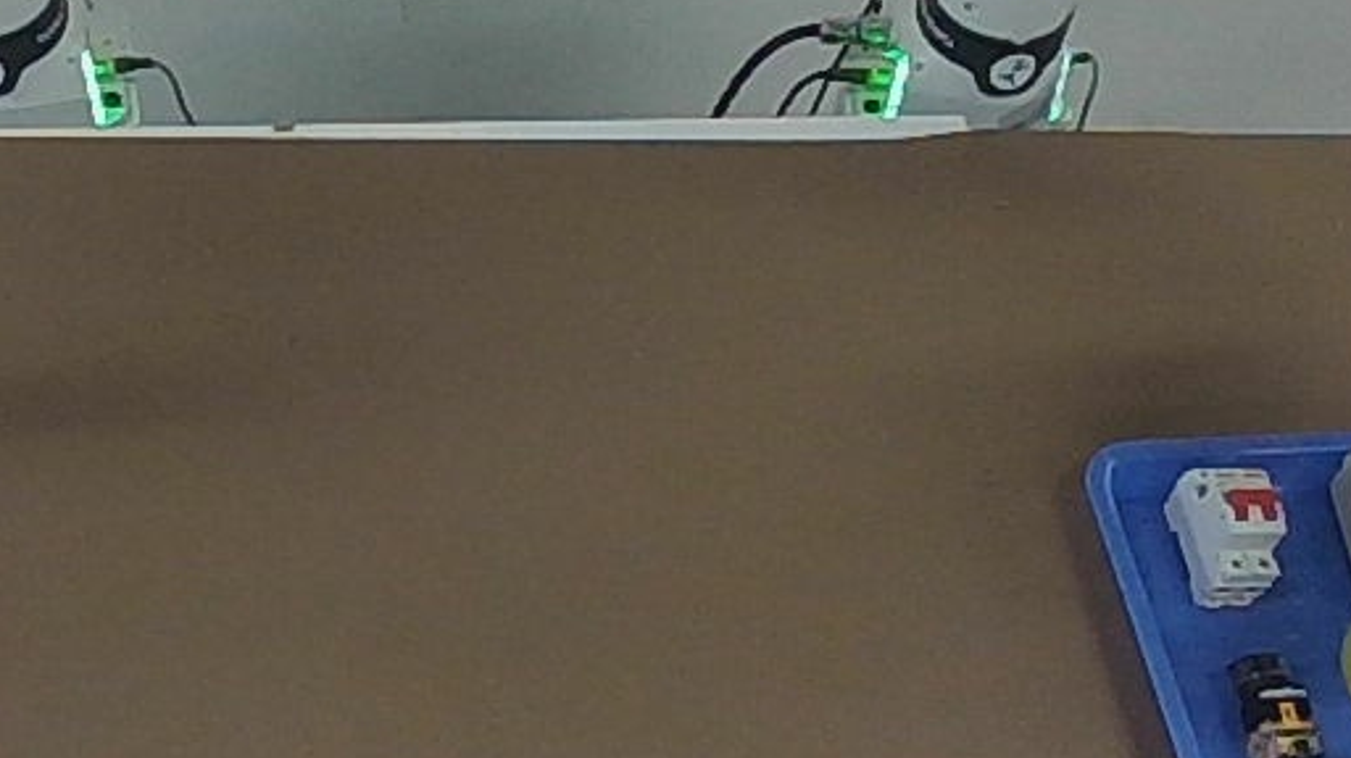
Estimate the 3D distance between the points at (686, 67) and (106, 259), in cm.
104.0
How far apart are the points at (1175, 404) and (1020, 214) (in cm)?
19.0
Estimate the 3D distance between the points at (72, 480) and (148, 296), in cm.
16.3
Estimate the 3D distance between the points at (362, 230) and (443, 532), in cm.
27.4
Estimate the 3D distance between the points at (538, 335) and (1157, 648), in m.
0.451
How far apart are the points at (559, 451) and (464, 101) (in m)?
1.067
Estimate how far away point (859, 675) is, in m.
0.981
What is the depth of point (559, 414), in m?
1.097
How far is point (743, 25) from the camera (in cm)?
194.8
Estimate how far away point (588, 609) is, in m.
1.007
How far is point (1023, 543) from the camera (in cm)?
104.0
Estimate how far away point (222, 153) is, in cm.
123.8
